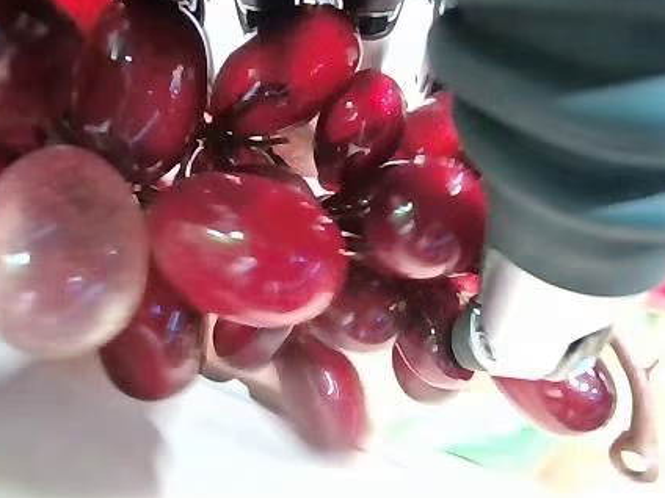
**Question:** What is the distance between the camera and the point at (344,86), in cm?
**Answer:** 9.5 centimeters.

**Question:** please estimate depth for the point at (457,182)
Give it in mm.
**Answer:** 85 millimeters.

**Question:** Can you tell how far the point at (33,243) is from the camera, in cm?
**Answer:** 7.4 centimeters.

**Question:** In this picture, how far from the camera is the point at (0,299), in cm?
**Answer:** 7.6 centimeters.

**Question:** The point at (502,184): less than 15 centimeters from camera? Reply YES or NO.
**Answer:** YES.

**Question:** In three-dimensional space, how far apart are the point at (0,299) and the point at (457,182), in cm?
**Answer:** 7.6 centimeters.

